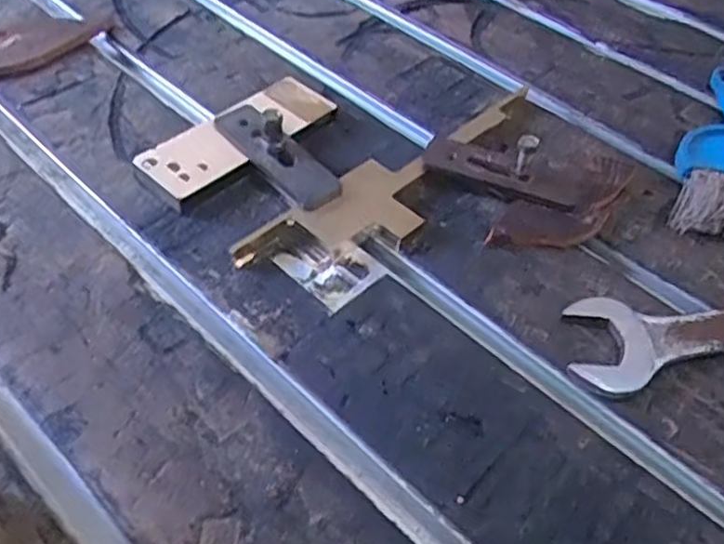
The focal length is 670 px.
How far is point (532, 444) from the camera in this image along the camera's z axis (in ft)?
1.021

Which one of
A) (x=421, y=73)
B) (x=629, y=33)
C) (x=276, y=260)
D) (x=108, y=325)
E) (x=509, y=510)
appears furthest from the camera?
(x=629, y=33)

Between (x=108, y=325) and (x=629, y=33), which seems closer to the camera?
(x=108, y=325)

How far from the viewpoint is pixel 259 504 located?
28.9cm

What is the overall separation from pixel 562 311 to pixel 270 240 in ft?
0.552

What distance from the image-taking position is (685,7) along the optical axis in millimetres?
595

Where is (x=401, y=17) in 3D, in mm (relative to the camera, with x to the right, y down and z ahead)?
(33, -213, 562)

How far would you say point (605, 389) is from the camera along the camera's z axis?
33.0cm

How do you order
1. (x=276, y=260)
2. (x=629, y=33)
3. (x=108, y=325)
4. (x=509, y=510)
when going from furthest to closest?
1. (x=629, y=33)
2. (x=276, y=260)
3. (x=108, y=325)
4. (x=509, y=510)

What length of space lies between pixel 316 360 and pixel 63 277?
0.146m

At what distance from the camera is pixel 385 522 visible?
0.952 feet

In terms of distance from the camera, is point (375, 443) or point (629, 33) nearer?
point (375, 443)

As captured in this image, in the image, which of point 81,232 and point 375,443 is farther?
point 81,232

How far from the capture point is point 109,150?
1.415 ft

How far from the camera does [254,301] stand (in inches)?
14.34

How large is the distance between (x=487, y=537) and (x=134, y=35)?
0.436 m

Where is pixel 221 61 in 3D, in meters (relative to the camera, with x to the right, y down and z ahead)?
(-0.104, -0.155, 0.500)

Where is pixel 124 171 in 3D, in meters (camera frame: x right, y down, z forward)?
(-0.146, -0.062, 0.416)

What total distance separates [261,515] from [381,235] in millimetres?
173

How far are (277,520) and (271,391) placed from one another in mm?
65

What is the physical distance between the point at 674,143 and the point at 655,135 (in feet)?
0.045

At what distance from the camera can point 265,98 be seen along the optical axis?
45.4 centimetres

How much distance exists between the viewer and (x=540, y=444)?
12.27 inches
